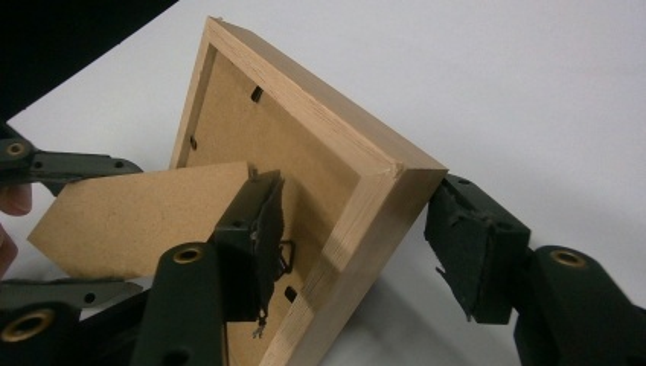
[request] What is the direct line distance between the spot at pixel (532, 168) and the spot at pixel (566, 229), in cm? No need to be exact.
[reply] approx 3 cm
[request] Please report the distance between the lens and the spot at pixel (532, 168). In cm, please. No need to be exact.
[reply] It's about 16 cm away.
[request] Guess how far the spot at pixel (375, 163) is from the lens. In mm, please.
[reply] Depth: 83 mm.
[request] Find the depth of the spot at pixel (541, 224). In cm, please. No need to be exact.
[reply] Roughly 15 cm.
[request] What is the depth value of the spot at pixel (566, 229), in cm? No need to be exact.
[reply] Approximately 15 cm.
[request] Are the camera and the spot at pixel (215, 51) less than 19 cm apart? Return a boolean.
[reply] True
